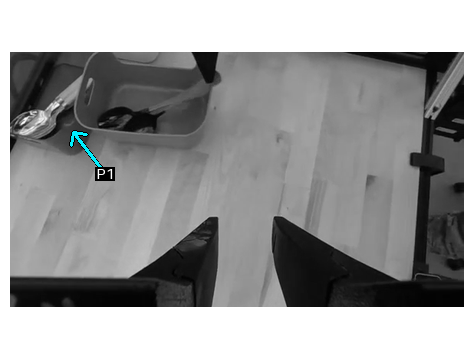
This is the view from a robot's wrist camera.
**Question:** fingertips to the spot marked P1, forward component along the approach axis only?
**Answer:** 32.9cm or so.

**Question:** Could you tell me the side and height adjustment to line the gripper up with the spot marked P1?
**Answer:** That's 26.2cm left and 0.1cm up.

